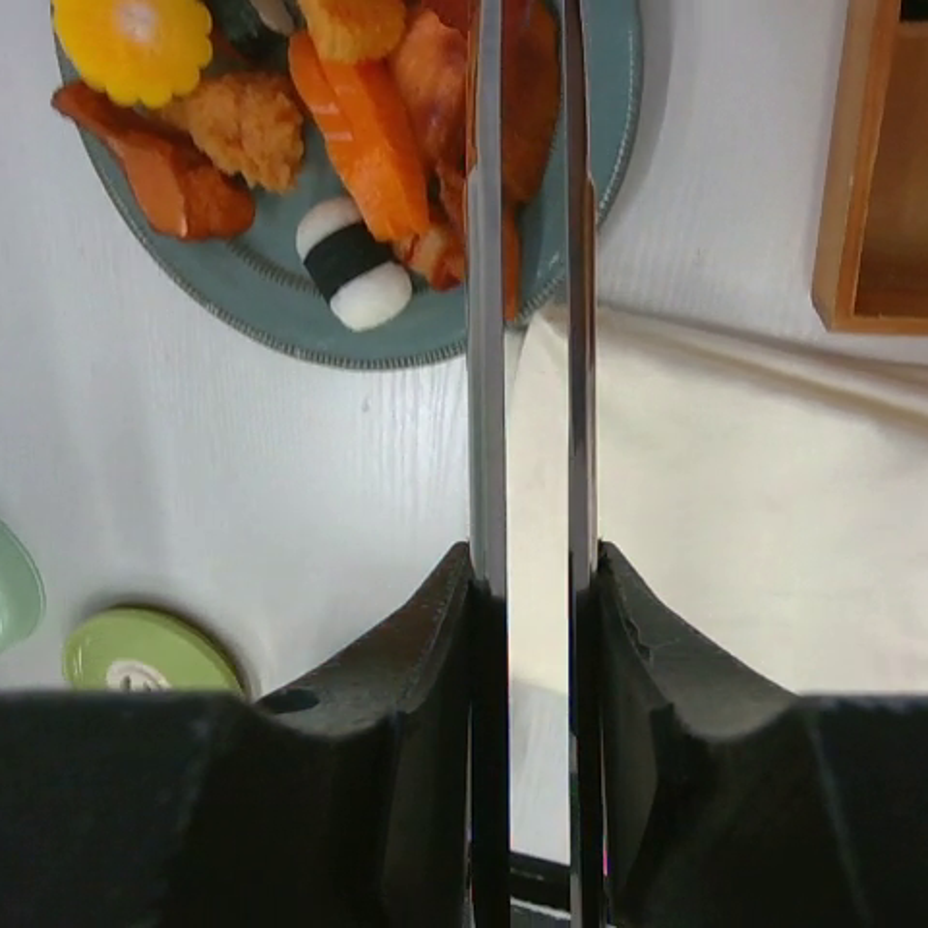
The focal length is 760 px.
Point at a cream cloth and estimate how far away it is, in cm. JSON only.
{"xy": [865, 526], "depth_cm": 30.1}
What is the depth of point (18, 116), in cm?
32.0
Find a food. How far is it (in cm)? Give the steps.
Location: (242, 116)
Opposite edges: (215, 161), (287, 81)
Size in pixels = sqrt((287 - 215)**2 + (161 - 81)**2) = 108 px
True size ~ 3.9 cm
Distance from the camera = focal length * true size / size in pixels = 760 * 3.9 / 108 = 27.4 cm
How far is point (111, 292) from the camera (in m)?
0.347
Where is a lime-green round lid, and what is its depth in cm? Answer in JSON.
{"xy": [130, 648], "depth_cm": 43.1}
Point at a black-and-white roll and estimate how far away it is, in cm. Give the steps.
Location: (366, 289)
Opposite edges: (312, 211), (389, 319)
Size in pixels = sqrt((389 - 312)**2 + (319 - 211)**2) = 133 px
True size ~ 4.8 cm
Distance from the camera = focal length * true size / size in pixels = 760 * 4.8 / 133 = 27.4 cm
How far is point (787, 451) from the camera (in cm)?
29.5
